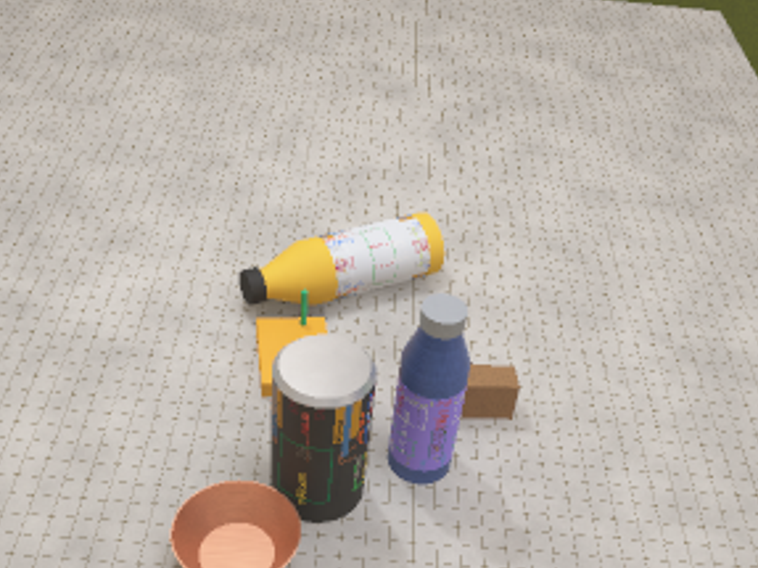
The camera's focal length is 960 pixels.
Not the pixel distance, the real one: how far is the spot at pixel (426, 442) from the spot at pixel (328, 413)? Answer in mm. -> 106 mm.
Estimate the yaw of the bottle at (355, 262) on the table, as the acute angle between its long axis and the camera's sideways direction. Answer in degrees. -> 28°.
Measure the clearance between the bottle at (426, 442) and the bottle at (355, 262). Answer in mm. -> 150 mm.
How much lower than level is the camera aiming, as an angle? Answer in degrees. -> 38°.
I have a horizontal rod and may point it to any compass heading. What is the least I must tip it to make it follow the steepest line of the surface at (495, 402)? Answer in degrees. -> 90°.
